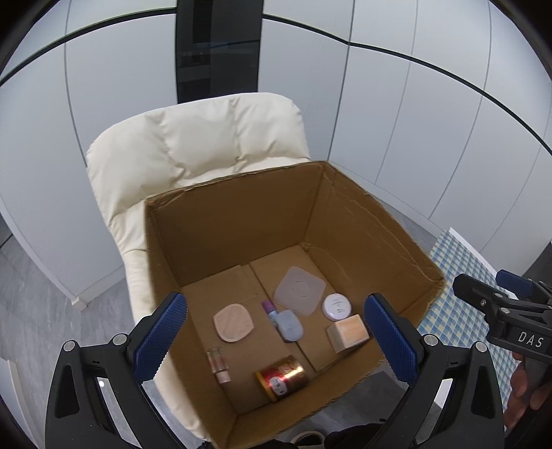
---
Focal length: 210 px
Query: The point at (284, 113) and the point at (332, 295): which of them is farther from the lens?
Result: The point at (284, 113)
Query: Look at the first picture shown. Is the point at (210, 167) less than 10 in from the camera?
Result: Nope
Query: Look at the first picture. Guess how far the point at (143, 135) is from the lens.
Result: 12.7 in
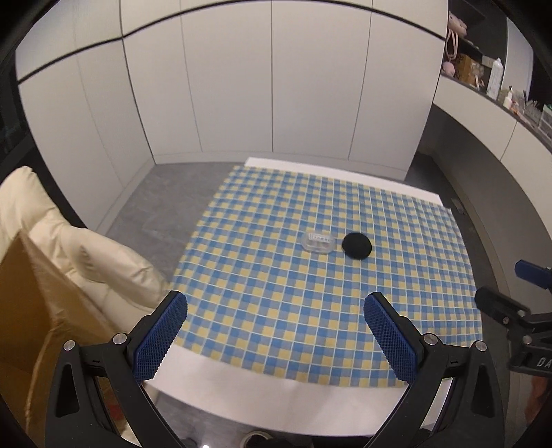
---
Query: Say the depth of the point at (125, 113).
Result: 36.2 in
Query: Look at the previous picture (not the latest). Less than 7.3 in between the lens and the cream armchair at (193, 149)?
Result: Nope
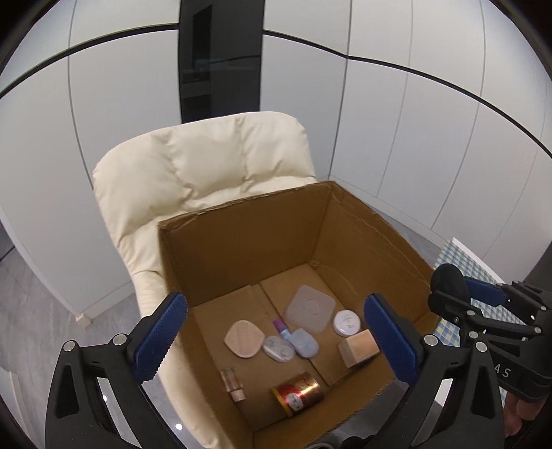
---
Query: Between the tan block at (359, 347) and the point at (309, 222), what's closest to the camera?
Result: The tan block at (359, 347)
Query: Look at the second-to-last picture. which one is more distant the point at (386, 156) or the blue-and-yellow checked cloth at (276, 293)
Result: The point at (386, 156)
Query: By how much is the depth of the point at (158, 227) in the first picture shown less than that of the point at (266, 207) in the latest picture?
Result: 2.2 in
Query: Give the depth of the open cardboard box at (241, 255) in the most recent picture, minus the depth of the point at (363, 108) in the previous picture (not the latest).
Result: -22.5 in
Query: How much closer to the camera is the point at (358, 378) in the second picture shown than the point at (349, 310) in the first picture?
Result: 5.9 in
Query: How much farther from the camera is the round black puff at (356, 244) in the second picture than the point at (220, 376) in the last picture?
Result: 3.0 in
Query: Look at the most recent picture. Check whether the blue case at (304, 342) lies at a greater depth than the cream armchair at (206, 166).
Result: Nope
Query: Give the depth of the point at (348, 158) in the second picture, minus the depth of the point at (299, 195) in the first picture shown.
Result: 32.8 in
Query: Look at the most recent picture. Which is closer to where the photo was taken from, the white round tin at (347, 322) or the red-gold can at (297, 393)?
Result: The red-gold can
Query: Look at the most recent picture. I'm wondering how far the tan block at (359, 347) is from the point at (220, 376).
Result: 9.3 in
